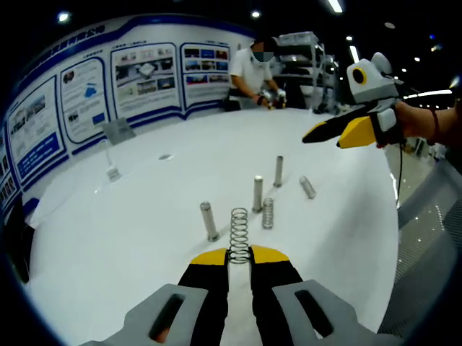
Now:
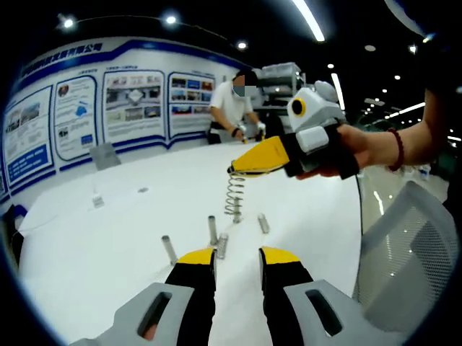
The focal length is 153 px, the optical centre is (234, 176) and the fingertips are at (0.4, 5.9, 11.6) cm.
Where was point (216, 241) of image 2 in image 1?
[259, 208]
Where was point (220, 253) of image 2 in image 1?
[266, 222]
